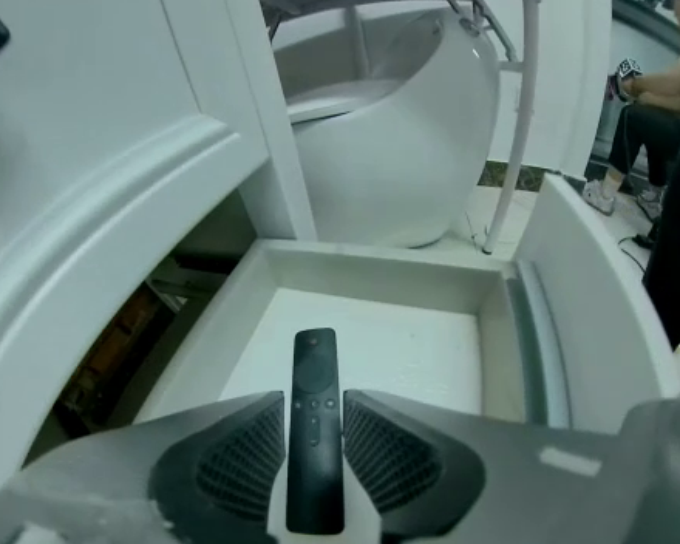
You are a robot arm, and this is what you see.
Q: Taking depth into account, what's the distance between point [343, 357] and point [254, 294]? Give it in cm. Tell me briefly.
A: The distance separating point [343, 357] and point [254, 294] is roughly 10.1 cm.
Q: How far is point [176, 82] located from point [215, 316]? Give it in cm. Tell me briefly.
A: Point [176, 82] and point [215, 316] are 15.9 cm apart.
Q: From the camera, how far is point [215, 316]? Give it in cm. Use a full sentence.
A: From the look of it, point [215, 316] is 16.8 cm from the camera.
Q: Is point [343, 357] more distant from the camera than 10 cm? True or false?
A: True.
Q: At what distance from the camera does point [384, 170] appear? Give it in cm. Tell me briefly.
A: The photo places point [384, 170] at a depth of 46.8 cm.
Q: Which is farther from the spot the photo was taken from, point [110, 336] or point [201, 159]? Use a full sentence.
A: Between point [201, 159] and point [110, 336], the one that lies farther from the camera is point [110, 336].
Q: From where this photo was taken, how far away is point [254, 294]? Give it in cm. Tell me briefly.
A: The camera is separated from point [254, 294] by 21.1 cm.
